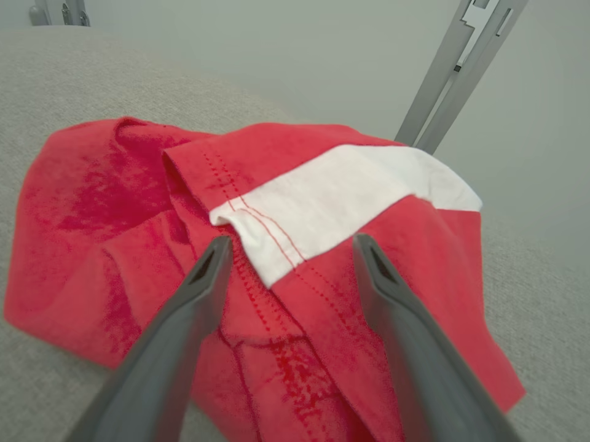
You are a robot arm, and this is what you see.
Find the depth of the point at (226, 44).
0.668 m.
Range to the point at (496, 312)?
0.183 m.
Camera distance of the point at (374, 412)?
0.084 m.
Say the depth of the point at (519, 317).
0.185 m.
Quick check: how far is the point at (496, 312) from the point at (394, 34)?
0.490 m.
